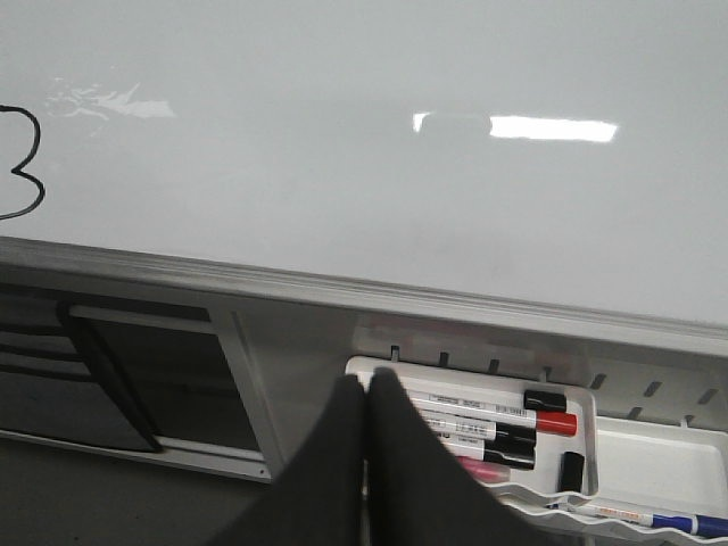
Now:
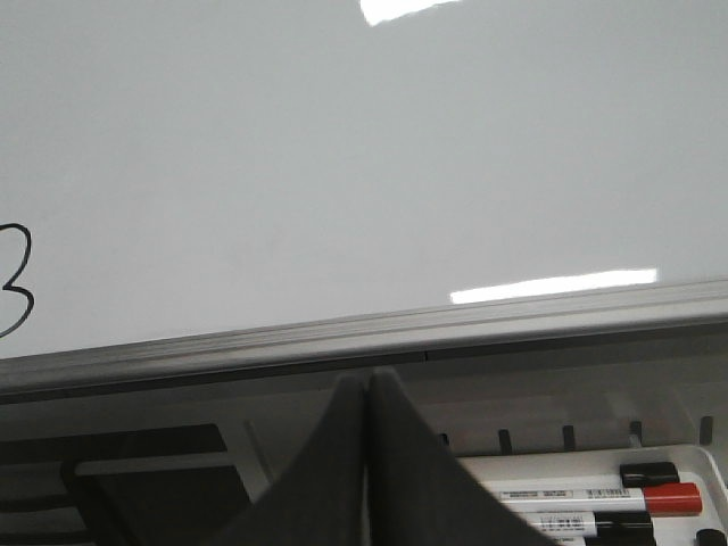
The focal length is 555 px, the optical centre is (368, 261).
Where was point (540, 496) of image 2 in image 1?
[460, 403]
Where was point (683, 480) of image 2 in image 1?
[568, 410]
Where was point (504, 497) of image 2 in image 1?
[433, 399]
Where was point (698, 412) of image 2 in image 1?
[598, 369]
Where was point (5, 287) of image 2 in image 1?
[13, 170]
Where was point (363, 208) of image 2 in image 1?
[373, 186]
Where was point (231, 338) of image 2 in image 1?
[236, 270]
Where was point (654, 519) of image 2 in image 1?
[538, 434]
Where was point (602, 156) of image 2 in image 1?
[592, 195]
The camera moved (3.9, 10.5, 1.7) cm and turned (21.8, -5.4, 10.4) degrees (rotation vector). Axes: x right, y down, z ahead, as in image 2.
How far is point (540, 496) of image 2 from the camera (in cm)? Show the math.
Match in image 1: (460, 403)
Lens distortion: small
Without the rotation = (460, 403) rotated by (-21.8, 5.4, -10.4) degrees = (591, 642)
Disparity in y = 642 − 496 = 146 px
Pixels from centre = 642 − 261 = 381 px
Depth = (focal length × move down − pixels from centre × move ahead) ÷ disparity = (555 × 10.5 − 381 × 1.7) ÷ 146 = (5827.5 − 647.7) ÷ 146 = 5179.8 ÷ 146 = 35.5 cm
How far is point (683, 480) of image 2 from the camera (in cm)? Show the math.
Match in image 1: (568, 410)
Lens distortion: small
Without the rotation = (568, 410) rotated by (-21.8, 5.4, -10.4) degrees = (728, 631)
Disparity in y = 631 − 480 = 151 px
Pixels from centre = 631 − 261 = 370 px
Depth = (focal length × move down − pixels from centre × move ahead) ÷ disparity = (555 × 10.5 − 370 × 1.7) ÷ 151 = (5827.5 − 629) ÷ 151 = 5198.5 ÷ 151 = 34.4 cm
